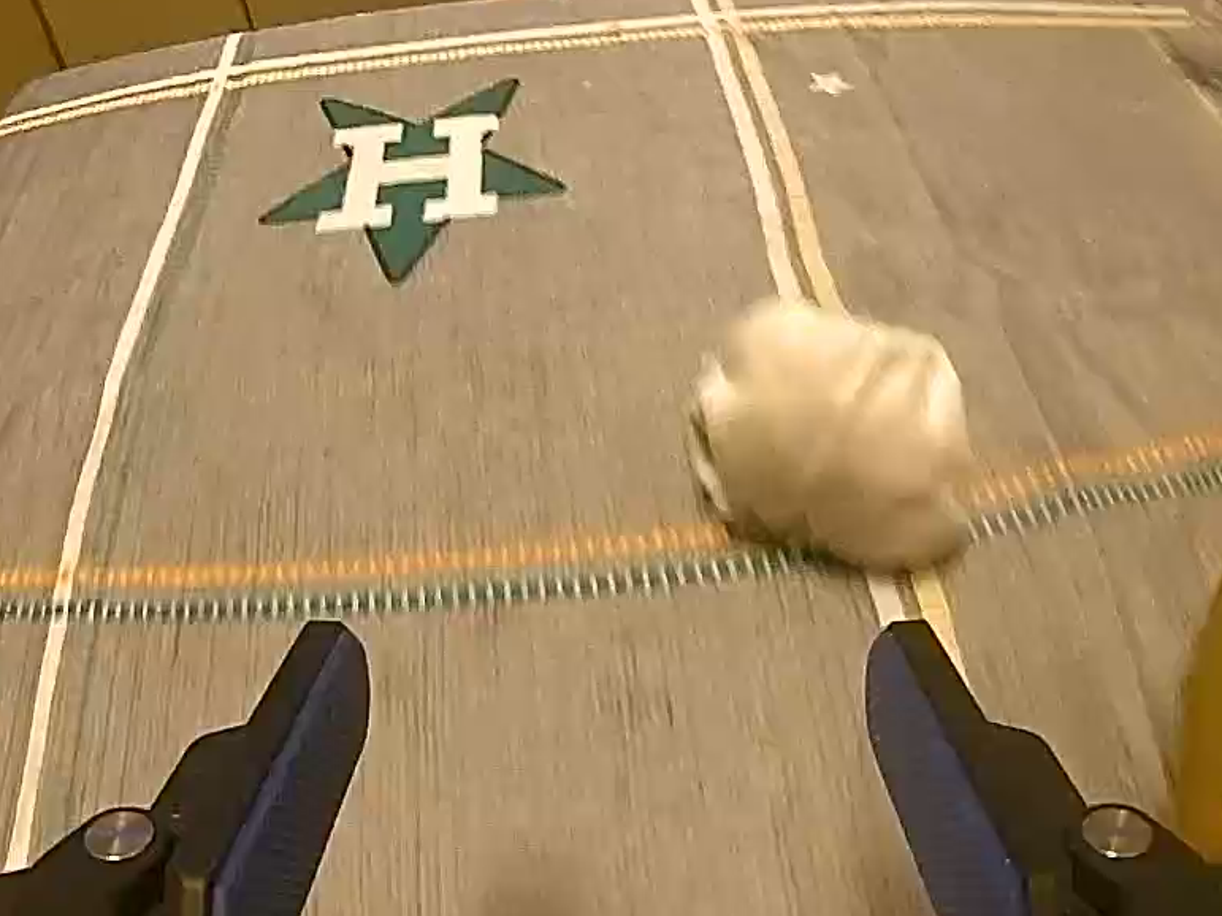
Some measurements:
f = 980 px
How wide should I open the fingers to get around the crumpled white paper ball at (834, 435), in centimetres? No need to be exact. 6 cm
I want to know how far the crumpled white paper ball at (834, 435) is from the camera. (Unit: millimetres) 194 mm
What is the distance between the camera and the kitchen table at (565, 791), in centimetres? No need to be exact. 19 cm
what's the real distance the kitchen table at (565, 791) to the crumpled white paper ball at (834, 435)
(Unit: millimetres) 93 mm
